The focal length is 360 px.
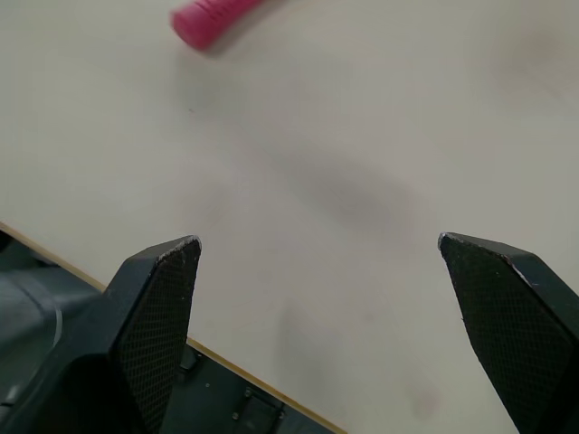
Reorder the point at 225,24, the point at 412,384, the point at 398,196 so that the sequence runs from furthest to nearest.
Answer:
the point at 225,24 → the point at 398,196 → the point at 412,384

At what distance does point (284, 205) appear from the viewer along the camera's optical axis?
151 millimetres

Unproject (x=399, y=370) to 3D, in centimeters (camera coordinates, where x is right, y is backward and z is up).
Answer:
(3.8, -12.9, -5.7)

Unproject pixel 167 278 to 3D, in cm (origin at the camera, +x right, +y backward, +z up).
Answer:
(-2.7, -7.6, -1.3)

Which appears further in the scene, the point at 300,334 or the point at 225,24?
the point at 225,24

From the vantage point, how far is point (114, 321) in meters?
0.06

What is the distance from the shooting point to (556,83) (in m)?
0.18

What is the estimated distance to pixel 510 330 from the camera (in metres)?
0.07

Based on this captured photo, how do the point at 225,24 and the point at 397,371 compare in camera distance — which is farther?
the point at 225,24

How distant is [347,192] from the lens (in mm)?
154

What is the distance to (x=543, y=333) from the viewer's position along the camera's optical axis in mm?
62

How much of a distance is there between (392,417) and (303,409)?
0.03m

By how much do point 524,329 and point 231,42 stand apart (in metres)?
0.17

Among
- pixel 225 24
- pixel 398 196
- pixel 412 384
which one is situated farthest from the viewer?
pixel 225 24

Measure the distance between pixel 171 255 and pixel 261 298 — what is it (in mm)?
65

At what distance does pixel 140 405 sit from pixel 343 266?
0.10m

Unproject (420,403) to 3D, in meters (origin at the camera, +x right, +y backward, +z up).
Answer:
(0.044, -0.124, -0.067)

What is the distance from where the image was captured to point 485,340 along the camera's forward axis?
0.260 feet

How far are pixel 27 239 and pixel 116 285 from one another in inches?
4.40

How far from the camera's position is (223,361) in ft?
0.43

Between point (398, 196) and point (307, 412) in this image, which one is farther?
point (398, 196)

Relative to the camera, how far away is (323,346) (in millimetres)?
134

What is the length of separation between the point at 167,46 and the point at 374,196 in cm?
12.6
